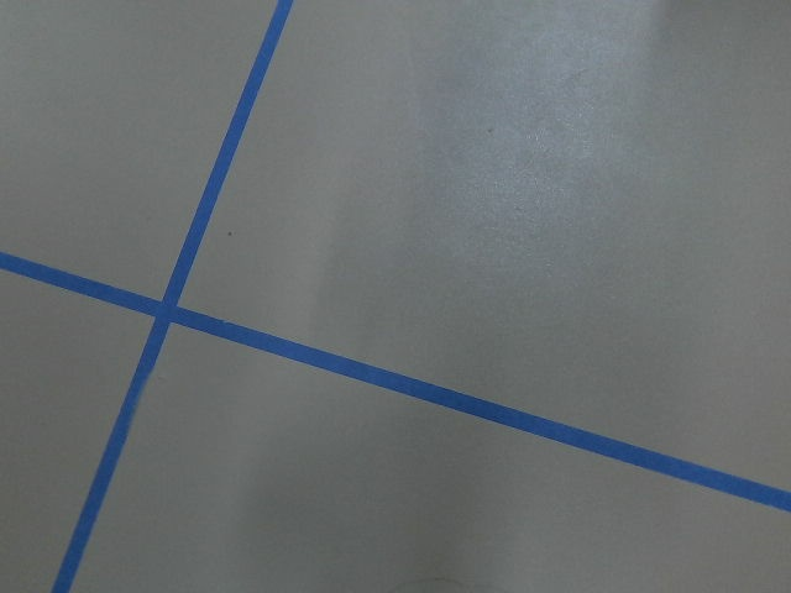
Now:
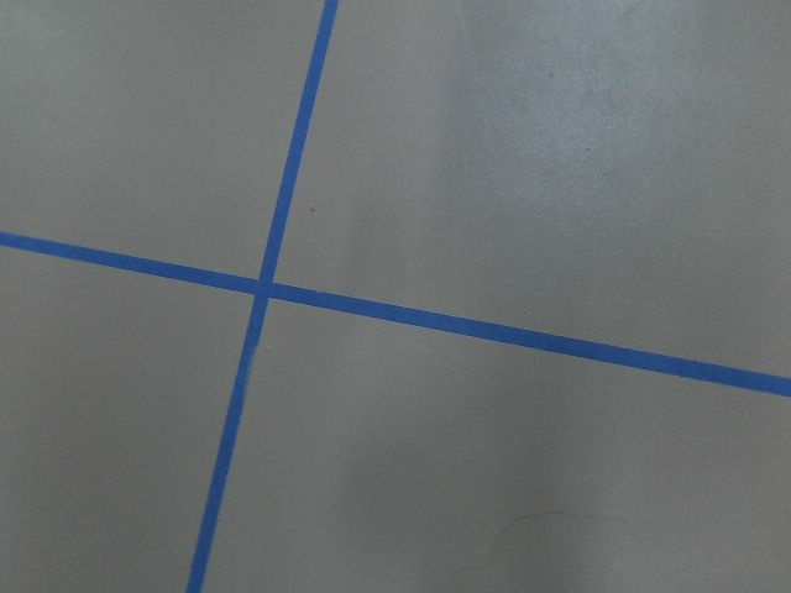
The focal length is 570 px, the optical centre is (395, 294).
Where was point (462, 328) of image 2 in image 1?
[372, 377]
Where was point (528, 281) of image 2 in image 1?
[444, 335]
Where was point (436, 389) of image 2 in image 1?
[337, 439]
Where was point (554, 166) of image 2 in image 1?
[483, 221]
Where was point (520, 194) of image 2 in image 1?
[447, 245]
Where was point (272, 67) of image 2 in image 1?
[207, 79]
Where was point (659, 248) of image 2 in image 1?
[576, 318]
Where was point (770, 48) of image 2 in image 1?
[701, 134]
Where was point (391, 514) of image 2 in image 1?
[273, 569]
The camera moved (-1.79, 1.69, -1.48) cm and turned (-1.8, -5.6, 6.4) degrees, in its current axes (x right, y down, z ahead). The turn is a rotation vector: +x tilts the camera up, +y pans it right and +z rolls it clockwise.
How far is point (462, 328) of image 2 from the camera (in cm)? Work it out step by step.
Same point in image 1: (372, 377)
Lens distortion: small
With the camera's turn undone = (372, 377) rotated by (1.8, 5.6, -6.4) degrees = (436, 358)
Disparity in y = 358 − 328 = 30 px
Pixels from centre = 358 − 294 = 64 px
Depth = (focal length × move down − pixels from centre × move ahead) ÷ disparity = (570 × 1.69 − 64 × (-1.48)) ÷ 30 = (963.3 − (-94.72)) ÷ 30 = 1058.02 ÷ 30 = 35.3 cm
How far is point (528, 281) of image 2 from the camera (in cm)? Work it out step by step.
Same point in image 1: (444, 335)
Lens distortion: small
With the camera's turn undone = (444, 335) rotated by (1.8, 5.6, -6.4) degrees = (504, 309)
Disparity in y = 309 − 281 = 28 px
Pixels from centre = 309 − 294 = 15 px
Depth = (focal length × move down − pixels from centre × move ahead) ÷ disparity = (570 × 1.69 − 15 × (-1.48)) ÷ 28 = (963.3 − (-22.2)) ÷ 28 = 985.5 ÷ 28 = 35.2 cm
